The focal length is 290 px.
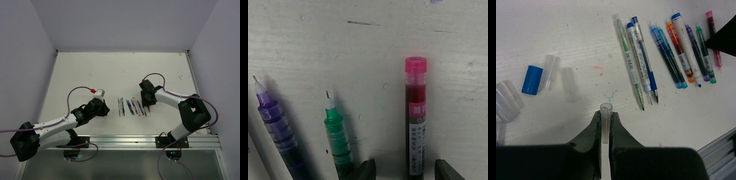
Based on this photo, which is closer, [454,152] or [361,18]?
[361,18]

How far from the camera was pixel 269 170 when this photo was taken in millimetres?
152

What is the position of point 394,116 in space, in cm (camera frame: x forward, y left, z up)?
(13.7, -1.3, -1.3)

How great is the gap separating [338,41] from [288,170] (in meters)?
0.069

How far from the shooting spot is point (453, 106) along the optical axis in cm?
13.3

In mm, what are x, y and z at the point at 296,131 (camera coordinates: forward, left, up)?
(143, 34, -20)

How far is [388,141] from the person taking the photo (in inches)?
5.59

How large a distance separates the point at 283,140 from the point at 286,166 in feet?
0.073

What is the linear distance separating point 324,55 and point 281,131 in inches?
1.59

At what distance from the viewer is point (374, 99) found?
0.134m

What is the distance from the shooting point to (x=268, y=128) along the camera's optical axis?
0.443ft

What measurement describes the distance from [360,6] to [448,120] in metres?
0.066

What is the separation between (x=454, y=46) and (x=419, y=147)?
0.162ft

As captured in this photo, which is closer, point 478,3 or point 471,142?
point 478,3

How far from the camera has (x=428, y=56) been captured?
125mm

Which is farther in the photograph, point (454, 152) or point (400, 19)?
point (454, 152)

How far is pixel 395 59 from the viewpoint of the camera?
0.127 meters

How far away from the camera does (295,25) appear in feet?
0.408

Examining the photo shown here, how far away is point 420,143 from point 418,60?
0.130ft

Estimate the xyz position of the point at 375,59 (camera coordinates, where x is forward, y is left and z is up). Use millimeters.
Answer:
(127, -4, 13)

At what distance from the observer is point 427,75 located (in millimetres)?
128
